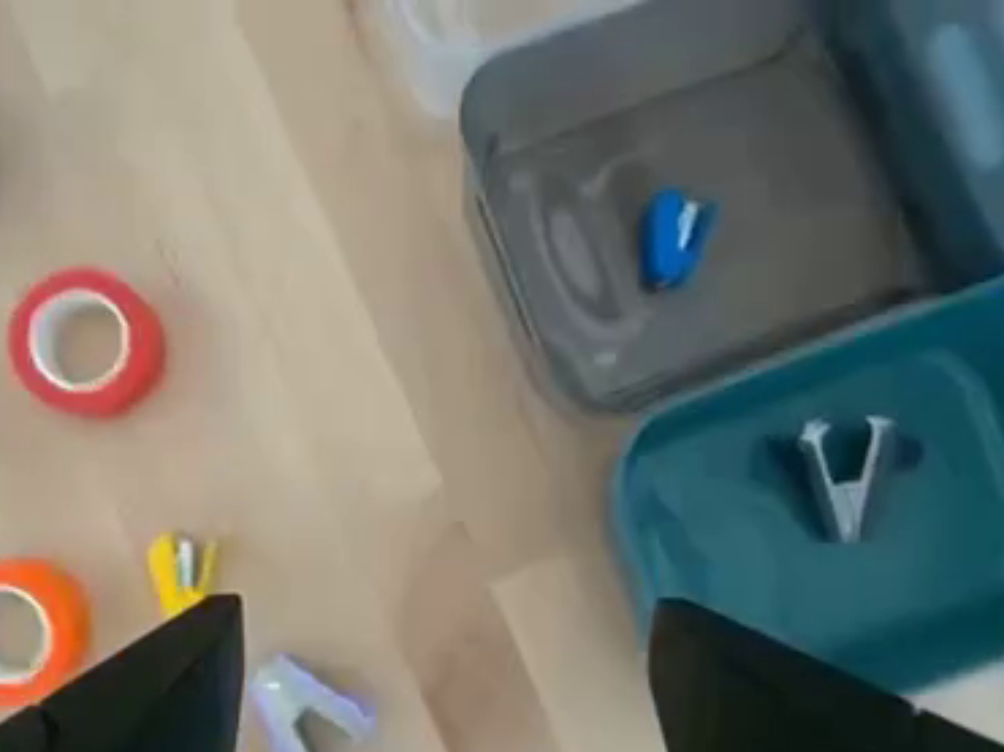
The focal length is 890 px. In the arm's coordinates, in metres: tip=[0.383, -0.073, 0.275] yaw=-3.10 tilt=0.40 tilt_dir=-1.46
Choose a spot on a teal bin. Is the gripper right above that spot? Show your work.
Teal bin: pixel (921, 473)
Going straight down, the gripper lands at: (413, 554)
Error right in the image ≈ 0.226 m
Error up in the image ≈ 0.038 m
Image right, in the arm's axes = (cos(yaw), sin(yaw)) = (cos(-3.10), sin(-3.10)) = (-0.999, -0.042)
Image up, in the arm's axes = (-sin(yaw), cos(yaw)) = (0.042, -0.999)
Move = error right × image right + error up × image up = 0.226 × (-0.999, -0.042) + 0.038 × (0.042, -0.999) = (-0.224, -0.047) m
Target = tip + move = (0.383, -0.073) + (-0.224, -0.047) = (0.159, -0.120) m
Distance to move = √((-0.224)² + (-0.047)²) = 0.229 m
Lined up (within 0.02 m)? 0.229 ≥ 0.02, so no
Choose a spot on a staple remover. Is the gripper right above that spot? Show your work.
Staple remover: pixel (845, 500)
Going straight down, the gripper lands at: (413, 554)
Error right in the image ≈ 0.185 m
Error up in the image ≈ 0.025 m
Image right, in the arm's axes = (cos(yaw), sin(yaw)) = (cos(-3.10), sin(-3.10)) = (-0.999, -0.042)
Image up, in the arm's axes = (-sin(yaw), cos(yaw)) = (0.042, -0.999)
Move = error right × image right + error up × image up = 0.185 × (-0.999, -0.042) + 0.025 × (0.042, -0.999) = (-0.184, -0.033) m
Target = tip + move = (0.383, -0.073) + (-0.184, -0.033) = (0.199, -0.106) m
Distance to move = √((-0.184)² + (-0.033)²) = 0.187 m
Lined up (within 0.02 m)? 0.187 ≥ 0.02, so no
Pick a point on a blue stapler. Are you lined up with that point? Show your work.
Blue stapler: pixel (674, 234)
Going straight down, the gripper lands at: (413, 554)
Error right in the image ≈ 0.111 m
Error up in the image ≈ 0.139 m
Image right, in the arm's axes = (cos(yaw), sin(yaw)) = (cos(-3.10), sin(-3.10)) = (-0.999, -0.042)
Image up, in the arm's axes = (-sin(yaw), cos(yaw)) = (0.042, -0.999)
Move = error right × image right + error up × image up = 0.111 × (-0.999, -0.042) + 0.139 × (0.042, -0.999) = (-0.105, -0.144) m
Target = tip + move = (0.383, -0.073) + (-0.105, -0.144) = (0.278, -0.217) m
Distance to move = √((-0.105)² + (-0.144)²) = 0.178 m
Lined up (within 0.02 m)? 0.178 ≥ 0.02, so no
